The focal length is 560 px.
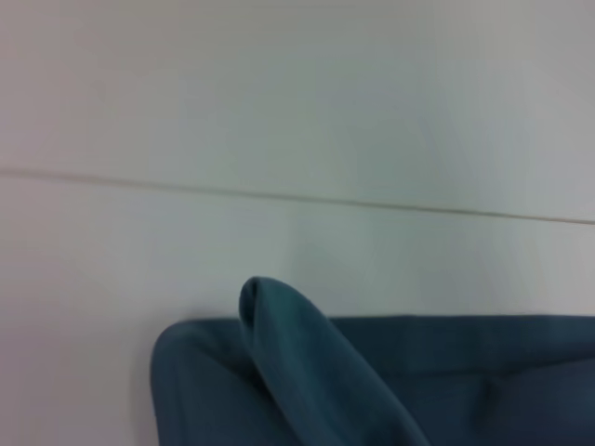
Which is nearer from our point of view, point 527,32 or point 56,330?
point 56,330

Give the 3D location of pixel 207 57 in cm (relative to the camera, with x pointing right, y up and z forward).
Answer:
(-6.5, 13.3, 44.6)

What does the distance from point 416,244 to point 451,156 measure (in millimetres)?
103

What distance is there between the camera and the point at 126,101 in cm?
39.8

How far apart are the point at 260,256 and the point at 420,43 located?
0.299 metres

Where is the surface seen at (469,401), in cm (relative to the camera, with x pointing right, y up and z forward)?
(10.9, -10.7, 35.0)

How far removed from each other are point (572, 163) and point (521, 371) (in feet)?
0.749

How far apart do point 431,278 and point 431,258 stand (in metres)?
0.016

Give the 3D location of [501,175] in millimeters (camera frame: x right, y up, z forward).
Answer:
(175, 43, 475)

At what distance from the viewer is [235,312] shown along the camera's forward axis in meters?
0.338

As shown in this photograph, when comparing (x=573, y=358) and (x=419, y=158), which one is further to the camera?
(x=419, y=158)

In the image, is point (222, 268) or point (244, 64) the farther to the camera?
point (244, 64)

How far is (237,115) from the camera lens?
42.2 centimetres

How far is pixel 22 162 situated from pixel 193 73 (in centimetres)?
14.4

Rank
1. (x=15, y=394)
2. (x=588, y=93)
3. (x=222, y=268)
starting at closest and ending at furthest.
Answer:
(x=15, y=394) → (x=222, y=268) → (x=588, y=93)

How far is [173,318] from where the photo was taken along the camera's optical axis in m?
0.325

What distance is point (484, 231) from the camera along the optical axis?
17.08 inches

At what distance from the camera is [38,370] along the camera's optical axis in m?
0.290

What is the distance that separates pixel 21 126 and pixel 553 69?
0.501m

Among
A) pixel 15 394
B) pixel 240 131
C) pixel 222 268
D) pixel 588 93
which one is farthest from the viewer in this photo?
pixel 588 93

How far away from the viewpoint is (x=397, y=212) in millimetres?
418

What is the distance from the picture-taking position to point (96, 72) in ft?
1.325

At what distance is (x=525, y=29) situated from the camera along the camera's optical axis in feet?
2.008
